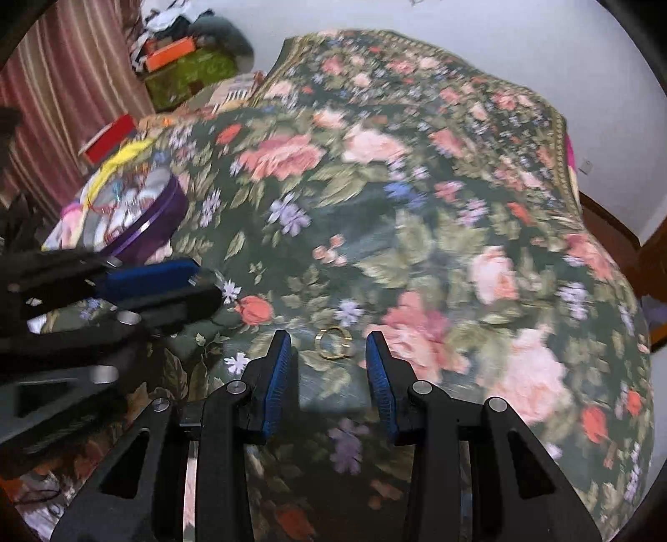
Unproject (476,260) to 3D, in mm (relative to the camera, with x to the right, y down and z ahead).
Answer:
(88, -9, 132)

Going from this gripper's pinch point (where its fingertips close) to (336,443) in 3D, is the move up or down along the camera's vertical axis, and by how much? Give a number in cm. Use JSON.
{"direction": "down", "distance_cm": 4.5}

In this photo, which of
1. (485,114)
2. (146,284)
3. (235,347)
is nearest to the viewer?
(146,284)

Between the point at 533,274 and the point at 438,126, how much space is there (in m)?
0.238

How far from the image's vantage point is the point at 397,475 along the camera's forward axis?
0.282 ft

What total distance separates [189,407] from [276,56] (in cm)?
172.7

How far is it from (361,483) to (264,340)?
0.300ft

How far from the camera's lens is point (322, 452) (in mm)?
104

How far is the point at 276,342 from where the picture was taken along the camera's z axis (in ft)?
0.351

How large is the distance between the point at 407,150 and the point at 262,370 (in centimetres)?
18.9

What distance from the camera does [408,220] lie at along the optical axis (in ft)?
0.472

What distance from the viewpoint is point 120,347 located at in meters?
0.064

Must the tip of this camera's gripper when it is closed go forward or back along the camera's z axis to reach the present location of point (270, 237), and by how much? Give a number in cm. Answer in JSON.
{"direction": "forward", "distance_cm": 2.5}

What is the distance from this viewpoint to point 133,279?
0.096 meters

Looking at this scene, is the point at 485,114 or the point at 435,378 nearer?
the point at 435,378

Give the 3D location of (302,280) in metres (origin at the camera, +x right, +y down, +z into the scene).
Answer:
(-0.013, 0.003, 0.147)

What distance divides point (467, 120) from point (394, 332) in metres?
0.469

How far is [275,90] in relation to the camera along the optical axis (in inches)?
15.32

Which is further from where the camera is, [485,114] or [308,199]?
[485,114]

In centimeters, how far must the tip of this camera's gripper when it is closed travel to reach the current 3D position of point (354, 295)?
3.2

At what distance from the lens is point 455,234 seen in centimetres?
13.8

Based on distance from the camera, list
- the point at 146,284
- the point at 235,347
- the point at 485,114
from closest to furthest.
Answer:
the point at 146,284 → the point at 235,347 → the point at 485,114

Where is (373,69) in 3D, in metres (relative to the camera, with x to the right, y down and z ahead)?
(0.108, -0.457, 0.429)

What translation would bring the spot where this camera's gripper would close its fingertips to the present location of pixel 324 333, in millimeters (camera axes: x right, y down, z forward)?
(-1, -5, 8)

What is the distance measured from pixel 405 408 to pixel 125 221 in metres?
0.210

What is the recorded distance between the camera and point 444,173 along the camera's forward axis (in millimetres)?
172

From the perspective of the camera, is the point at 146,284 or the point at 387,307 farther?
the point at 387,307
